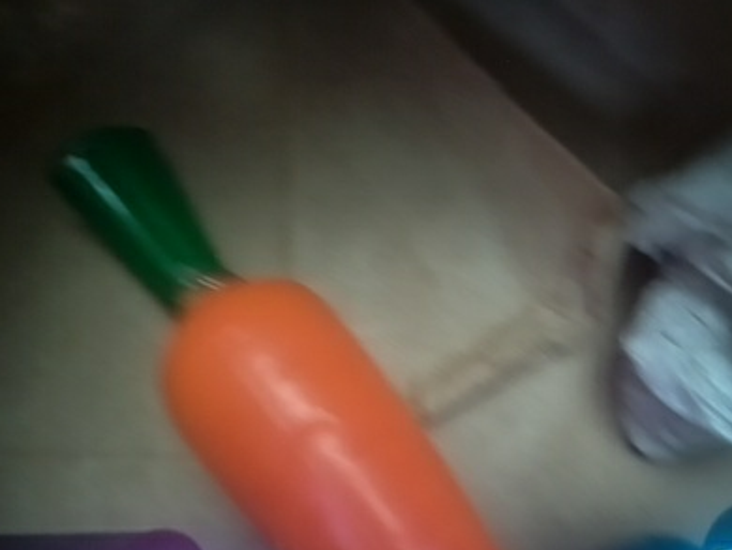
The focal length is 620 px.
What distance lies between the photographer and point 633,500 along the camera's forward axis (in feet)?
0.354

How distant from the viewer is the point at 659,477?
0.108 metres

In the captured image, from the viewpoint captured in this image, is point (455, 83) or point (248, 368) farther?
point (455, 83)

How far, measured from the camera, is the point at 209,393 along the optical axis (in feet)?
0.301

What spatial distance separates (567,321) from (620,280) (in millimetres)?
13

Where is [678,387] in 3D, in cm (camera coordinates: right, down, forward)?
(5.1, 1.8, 9.6)

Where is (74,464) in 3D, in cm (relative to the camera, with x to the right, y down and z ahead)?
(-5.3, 3.4, 11.2)

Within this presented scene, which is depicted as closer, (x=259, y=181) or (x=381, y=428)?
(x=381, y=428)

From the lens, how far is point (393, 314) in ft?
0.386

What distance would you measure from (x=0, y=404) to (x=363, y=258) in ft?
0.237

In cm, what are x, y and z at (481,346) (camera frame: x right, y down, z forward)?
(2.2, 1.3, 11.5)

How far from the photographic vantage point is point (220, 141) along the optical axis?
0.126m

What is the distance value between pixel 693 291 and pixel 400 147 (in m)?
0.061

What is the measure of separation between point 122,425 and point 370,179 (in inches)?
2.56

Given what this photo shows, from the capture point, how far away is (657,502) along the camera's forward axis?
107 millimetres

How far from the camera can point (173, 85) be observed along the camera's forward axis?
0.128m

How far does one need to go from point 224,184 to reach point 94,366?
4.2 cm

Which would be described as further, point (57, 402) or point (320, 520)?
point (57, 402)

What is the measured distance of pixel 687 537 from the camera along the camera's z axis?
105 mm

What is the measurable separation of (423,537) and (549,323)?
5.0 centimetres

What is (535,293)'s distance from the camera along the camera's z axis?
0.117 meters
